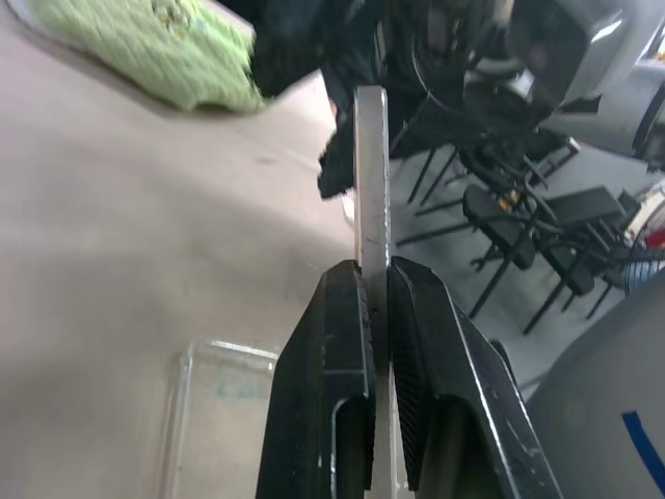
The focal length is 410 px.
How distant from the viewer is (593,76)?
0.137 metres

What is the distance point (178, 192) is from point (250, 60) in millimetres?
162

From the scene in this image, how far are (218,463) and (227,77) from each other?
29.3 cm

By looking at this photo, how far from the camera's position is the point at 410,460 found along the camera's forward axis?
2.60 inches

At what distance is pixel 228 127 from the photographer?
1.137ft

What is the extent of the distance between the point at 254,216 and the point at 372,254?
0.218 meters

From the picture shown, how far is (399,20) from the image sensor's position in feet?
0.501

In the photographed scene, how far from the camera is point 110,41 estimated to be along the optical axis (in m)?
0.276

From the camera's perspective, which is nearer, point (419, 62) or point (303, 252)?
point (419, 62)

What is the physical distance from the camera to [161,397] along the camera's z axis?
0.182 metres

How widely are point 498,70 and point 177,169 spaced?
20.2 cm

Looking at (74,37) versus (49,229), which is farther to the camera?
(74,37)

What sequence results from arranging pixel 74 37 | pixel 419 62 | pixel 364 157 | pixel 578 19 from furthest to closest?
1. pixel 74 37
2. pixel 419 62
3. pixel 578 19
4. pixel 364 157

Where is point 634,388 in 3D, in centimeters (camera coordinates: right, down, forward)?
(17.3, 7.8, 23.3)

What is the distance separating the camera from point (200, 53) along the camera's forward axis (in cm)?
32.9

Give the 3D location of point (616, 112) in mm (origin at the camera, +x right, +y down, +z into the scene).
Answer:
(195, -96, 280)

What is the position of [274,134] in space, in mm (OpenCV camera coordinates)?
(-55, -111, 391)

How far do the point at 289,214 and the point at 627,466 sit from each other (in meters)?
0.264

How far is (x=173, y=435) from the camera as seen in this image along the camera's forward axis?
17.4 cm

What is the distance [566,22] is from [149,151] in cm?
23.6

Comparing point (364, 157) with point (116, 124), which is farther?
point (116, 124)

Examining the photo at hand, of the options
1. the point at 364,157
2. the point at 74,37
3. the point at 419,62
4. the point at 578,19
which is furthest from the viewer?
the point at 74,37

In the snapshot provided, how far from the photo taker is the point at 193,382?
0.193m
